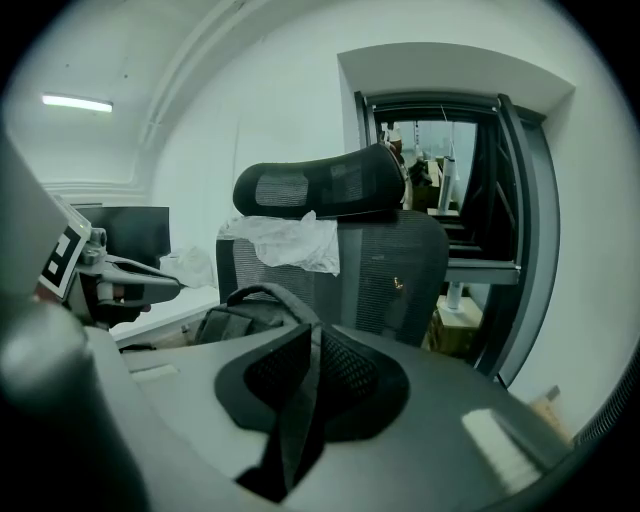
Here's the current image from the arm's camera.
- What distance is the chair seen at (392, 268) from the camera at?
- 27.0 centimeters.
